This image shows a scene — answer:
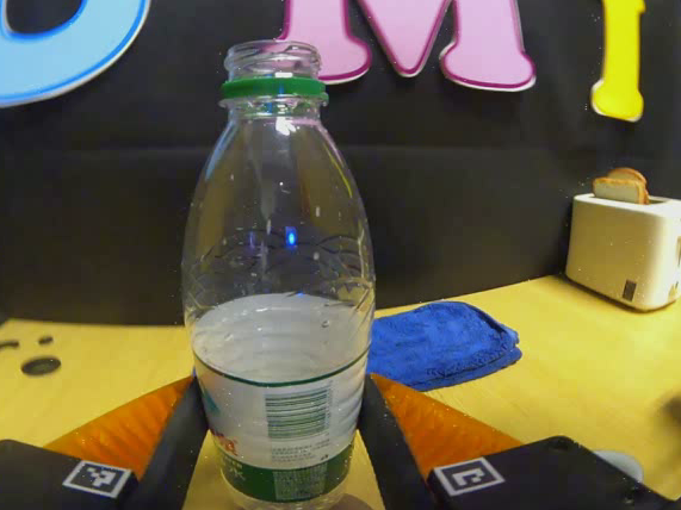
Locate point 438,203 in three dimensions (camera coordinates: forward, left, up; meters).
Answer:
(0.436, -0.116, 0.066)

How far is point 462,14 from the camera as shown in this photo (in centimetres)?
33.4

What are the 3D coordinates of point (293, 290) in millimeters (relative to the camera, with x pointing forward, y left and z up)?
(97, 12, -10)

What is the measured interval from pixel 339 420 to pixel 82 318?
0.413 metres

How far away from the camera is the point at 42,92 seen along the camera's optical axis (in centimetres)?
24.7

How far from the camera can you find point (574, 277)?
1.773ft

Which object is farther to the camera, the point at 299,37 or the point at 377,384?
the point at 299,37

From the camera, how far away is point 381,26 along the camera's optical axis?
1.040 ft

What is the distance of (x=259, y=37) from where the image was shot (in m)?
0.293

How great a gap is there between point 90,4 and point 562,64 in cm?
57.5

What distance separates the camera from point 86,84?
262mm

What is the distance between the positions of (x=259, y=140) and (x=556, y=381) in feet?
1.227

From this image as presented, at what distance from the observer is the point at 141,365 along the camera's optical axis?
1.166ft

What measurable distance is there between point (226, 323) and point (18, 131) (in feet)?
1.199

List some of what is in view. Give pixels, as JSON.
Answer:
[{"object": "uncapped clear water bottle", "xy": [278, 305]}]

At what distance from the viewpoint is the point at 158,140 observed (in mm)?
312

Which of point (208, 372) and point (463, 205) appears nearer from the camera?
point (208, 372)

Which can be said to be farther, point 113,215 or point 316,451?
point 113,215
